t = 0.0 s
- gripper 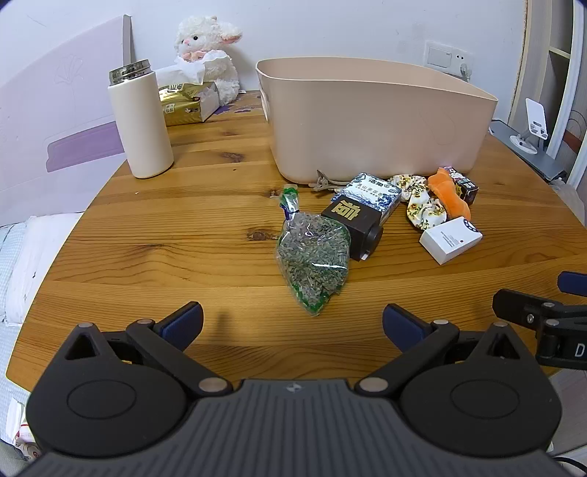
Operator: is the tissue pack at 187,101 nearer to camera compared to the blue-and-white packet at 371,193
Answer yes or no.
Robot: No
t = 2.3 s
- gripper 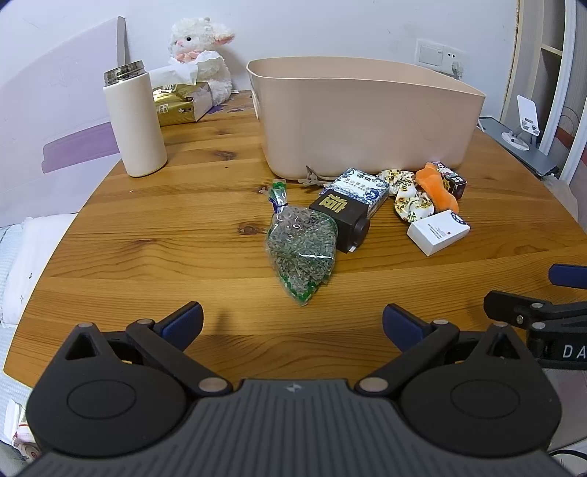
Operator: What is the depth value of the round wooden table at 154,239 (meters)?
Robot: 0.236
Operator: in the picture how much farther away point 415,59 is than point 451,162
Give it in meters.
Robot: 0.283
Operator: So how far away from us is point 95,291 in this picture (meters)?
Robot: 0.189
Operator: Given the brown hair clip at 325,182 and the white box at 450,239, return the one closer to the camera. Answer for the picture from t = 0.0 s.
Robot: white box
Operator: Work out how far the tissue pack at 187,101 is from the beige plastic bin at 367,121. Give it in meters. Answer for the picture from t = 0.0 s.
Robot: 0.373
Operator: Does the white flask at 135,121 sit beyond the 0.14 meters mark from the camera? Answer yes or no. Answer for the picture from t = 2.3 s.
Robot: Yes
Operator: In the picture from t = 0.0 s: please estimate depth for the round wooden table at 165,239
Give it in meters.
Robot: 0.236
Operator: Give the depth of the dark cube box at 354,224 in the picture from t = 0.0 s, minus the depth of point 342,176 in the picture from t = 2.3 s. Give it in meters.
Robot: -0.066
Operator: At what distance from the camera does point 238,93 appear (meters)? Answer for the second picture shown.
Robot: 0.620
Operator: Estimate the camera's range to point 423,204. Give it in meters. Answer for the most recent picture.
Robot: 0.234
